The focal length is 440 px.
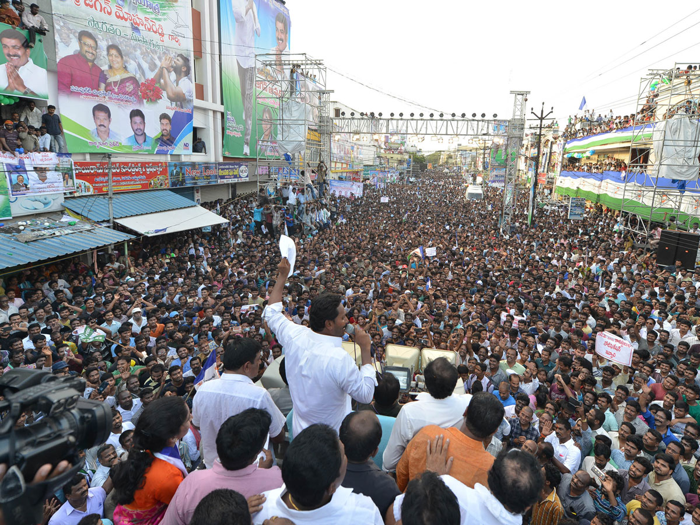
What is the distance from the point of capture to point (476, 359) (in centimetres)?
575

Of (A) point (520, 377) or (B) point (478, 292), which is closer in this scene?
(A) point (520, 377)

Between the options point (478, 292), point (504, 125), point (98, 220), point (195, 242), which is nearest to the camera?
point (478, 292)

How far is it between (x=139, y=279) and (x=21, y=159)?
431cm

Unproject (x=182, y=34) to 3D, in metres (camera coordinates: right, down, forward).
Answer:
(-6.96, -9.45, 18.31)

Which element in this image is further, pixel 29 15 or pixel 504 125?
pixel 504 125

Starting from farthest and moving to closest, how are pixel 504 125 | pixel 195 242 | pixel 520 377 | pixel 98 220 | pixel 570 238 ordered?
pixel 504 125 > pixel 570 238 > pixel 195 242 > pixel 98 220 > pixel 520 377

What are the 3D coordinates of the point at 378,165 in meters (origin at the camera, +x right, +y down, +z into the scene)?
(4.19, -14.31, 65.44)

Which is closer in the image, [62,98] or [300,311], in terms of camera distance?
[300,311]

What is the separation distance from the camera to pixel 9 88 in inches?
408

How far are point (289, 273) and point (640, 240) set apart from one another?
55.0 feet

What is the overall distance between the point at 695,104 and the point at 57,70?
62.9 ft

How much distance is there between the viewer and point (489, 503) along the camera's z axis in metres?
1.87

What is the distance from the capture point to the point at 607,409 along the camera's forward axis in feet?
15.8

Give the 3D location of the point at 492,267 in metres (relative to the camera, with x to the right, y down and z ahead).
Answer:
(4.00, 0.14, 12.38)

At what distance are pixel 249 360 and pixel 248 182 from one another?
26.7 meters

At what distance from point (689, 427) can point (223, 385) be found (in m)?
4.22

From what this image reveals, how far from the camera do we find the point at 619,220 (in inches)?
682

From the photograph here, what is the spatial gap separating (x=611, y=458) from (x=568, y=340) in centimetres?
311

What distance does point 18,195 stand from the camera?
1031 centimetres

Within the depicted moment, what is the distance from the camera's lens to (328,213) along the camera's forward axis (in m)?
22.0

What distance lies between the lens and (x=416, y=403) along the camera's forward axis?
2.56m

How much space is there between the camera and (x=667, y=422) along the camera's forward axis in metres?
4.41
